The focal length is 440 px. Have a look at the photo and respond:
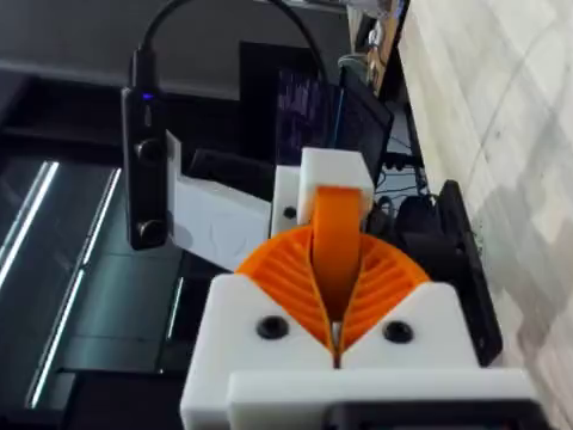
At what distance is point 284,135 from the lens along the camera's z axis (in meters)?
1.27

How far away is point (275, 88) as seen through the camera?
1.95m

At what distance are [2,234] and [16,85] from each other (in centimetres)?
107.2

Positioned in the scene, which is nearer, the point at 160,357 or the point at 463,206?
the point at 463,206

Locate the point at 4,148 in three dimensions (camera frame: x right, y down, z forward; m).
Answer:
(-1.949, -0.462, 3.210)

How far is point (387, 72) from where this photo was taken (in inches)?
52.54

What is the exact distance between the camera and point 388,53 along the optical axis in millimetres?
1296

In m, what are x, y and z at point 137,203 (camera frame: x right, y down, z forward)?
(-0.107, -0.008, 0.327)

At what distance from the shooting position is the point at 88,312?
10.828ft

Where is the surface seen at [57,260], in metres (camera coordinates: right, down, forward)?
(-1.577, 0.318, 3.191)

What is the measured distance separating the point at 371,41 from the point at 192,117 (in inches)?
78.80

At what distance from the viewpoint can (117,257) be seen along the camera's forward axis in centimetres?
356.4

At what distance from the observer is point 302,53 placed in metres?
1.84

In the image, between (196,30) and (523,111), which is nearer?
(523,111)

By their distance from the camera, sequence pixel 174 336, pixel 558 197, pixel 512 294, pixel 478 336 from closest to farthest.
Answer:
pixel 558 197 → pixel 512 294 → pixel 478 336 → pixel 174 336

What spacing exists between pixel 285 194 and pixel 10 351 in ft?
10.40

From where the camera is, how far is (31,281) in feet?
10.12

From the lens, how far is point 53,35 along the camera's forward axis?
3.09 meters

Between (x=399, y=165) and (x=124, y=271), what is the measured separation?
2901 mm

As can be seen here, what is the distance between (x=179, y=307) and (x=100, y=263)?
27.21 inches

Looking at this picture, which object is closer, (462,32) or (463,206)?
(463,206)

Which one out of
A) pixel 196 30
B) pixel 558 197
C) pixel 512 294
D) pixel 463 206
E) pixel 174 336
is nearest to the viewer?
pixel 558 197

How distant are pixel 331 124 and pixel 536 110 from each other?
0.85m
